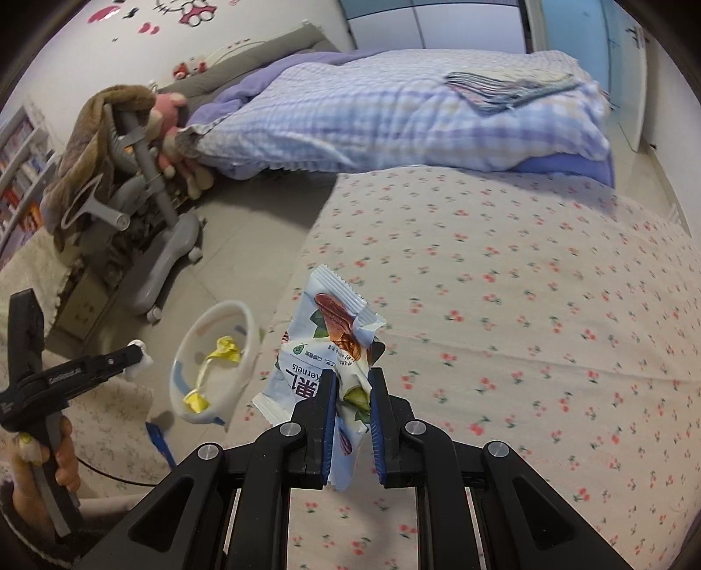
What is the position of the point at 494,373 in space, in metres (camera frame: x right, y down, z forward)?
(0.126, 0.058, 0.212)

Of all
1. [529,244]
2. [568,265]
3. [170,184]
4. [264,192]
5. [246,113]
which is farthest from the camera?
[170,184]

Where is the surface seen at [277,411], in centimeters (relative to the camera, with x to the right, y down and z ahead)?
(-4.0, 5.4, 13.1)

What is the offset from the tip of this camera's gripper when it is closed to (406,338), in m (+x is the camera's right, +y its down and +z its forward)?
(0.050, -0.008, 0.125)

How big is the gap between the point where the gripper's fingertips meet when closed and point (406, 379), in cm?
11.7

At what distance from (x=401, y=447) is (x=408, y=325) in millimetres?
198

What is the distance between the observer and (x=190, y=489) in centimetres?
4.8

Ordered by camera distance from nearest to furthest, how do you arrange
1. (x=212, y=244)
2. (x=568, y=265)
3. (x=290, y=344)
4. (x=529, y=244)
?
(x=290, y=344)
(x=568, y=265)
(x=529, y=244)
(x=212, y=244)

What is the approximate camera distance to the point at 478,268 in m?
0.274

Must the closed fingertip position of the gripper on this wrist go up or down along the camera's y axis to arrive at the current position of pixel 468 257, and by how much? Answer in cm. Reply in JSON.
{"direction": "up", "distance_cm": 9.5}

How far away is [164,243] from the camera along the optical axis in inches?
40.66

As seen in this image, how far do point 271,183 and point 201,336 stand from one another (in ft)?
3.552

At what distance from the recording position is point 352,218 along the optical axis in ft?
1.260

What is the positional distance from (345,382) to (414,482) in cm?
5.8

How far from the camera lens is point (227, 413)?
27.5cm

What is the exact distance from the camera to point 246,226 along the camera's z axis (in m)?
1.057

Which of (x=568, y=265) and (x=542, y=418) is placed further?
(x=568, y=265)

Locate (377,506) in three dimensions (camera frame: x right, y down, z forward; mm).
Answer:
(20, 163, 179)

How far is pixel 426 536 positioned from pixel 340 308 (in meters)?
0.100

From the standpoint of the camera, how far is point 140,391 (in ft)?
1.748

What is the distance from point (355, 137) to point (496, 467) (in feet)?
2.029

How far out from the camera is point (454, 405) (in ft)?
0.686

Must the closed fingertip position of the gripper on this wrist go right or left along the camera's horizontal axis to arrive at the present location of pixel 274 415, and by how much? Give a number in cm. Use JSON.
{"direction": "left", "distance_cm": 4.3}

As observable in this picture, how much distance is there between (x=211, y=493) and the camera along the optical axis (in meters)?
0.047

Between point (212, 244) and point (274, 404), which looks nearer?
point (274, 404)

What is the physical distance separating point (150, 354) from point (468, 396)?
1.086m
